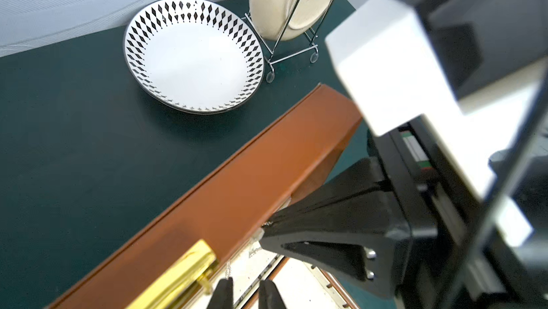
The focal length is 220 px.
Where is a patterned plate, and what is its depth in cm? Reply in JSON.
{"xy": [195, 60], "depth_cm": 30.8}
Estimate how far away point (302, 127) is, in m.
0.135
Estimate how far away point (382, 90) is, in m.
0.064
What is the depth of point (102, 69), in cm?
27.5
